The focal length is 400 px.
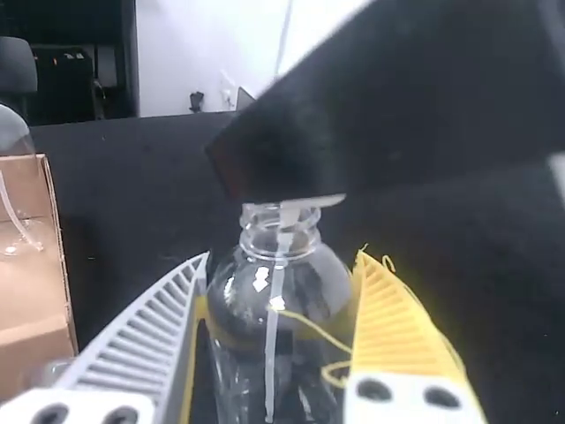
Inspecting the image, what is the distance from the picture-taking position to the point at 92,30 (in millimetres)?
1434

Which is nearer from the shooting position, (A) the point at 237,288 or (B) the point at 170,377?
(B) the point at 170,377

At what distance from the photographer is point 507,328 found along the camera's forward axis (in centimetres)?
30.5

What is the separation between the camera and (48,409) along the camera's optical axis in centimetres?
6.9

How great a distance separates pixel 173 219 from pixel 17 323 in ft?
0.473

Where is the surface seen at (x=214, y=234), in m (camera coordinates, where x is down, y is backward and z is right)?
(0.025, -0.348, -0.050)

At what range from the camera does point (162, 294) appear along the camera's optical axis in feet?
0.347

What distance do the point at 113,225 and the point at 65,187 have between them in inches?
2.94

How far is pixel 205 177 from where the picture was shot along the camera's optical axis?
0.422 metres

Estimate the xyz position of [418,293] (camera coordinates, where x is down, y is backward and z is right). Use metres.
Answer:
(0.070, -0.322, 0.118)

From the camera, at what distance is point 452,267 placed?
35.6 cm

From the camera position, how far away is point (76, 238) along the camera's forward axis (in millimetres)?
320

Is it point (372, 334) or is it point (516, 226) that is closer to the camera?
point (372, 334)

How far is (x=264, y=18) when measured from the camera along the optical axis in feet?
3.947

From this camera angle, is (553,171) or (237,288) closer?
(237,288)

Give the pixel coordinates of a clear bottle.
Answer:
[273, 306]

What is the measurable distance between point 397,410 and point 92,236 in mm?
304
